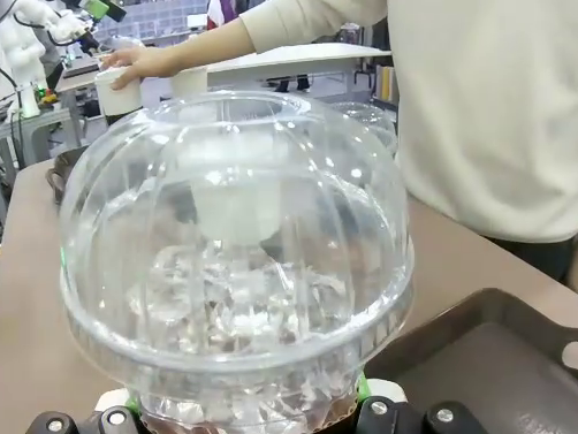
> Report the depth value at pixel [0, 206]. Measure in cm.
203.3 cm.
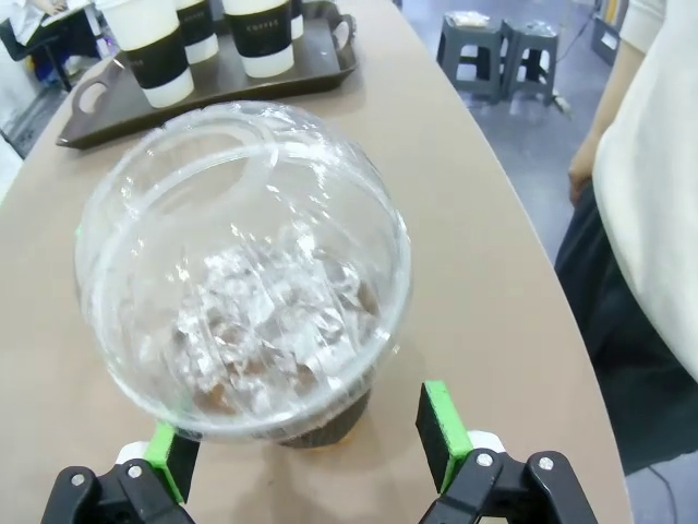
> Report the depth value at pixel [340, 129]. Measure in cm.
36.4 cm.
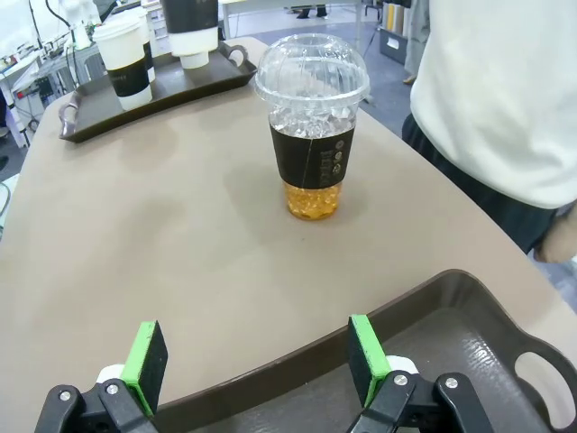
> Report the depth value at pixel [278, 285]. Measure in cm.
28.5 cm.
